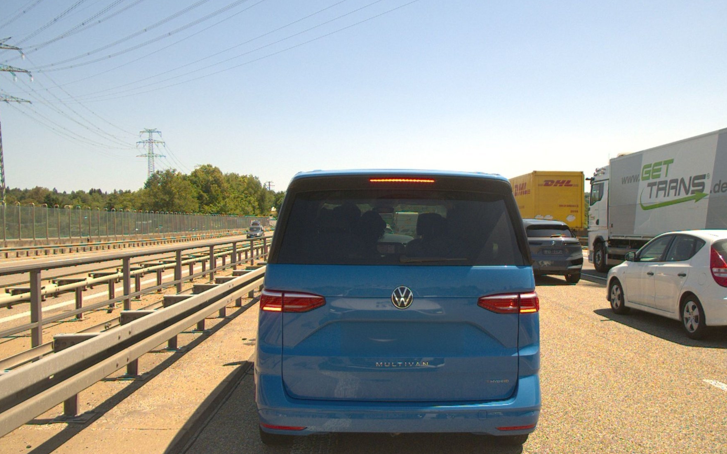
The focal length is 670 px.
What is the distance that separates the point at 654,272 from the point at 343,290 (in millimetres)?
8004

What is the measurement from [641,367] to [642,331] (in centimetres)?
290

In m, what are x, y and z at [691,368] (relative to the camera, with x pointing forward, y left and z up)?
(7.22, -3.60, -1.48)

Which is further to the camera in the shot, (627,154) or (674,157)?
(627,154)

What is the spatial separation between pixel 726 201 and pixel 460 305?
520 inches

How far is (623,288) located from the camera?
38.2 feet

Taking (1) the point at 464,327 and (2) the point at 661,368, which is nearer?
(1) the point at 464,327

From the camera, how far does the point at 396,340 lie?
400 cm

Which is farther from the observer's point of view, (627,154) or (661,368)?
(627,154)

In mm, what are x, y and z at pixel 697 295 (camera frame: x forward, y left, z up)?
(9198, -4673, -914)

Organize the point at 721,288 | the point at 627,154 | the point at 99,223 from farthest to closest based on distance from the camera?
the point at 99,223 > the point at 627,154 > the point at 721,288

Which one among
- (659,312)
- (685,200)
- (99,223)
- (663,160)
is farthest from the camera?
(99,223)

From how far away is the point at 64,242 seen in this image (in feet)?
175

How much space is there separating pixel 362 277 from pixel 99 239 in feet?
201

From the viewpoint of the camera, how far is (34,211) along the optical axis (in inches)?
1921

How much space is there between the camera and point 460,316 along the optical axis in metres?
4.02

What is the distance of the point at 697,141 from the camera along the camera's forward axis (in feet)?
52.9

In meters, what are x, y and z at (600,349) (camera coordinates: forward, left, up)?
(8.29, -2.98, -1.47)

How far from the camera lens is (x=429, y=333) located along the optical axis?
13.3 feet

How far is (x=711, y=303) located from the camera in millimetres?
8885

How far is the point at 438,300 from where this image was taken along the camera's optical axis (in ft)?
13.1

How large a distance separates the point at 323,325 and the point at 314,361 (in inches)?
8.5

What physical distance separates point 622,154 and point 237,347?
17.6 meters
